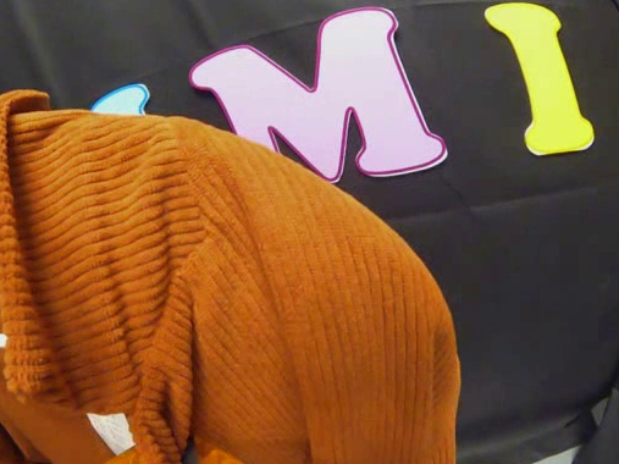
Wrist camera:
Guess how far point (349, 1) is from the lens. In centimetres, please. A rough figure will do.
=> Around 53 centimetres.
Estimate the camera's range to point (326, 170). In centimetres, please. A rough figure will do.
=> Around 63 centimetres.
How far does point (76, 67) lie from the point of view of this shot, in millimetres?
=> Around 570 millimetres.
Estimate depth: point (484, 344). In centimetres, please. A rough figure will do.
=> Around 76 centimetres.
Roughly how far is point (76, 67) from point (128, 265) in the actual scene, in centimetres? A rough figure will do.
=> Around 69 centimetres.
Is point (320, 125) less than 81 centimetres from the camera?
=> Yes.
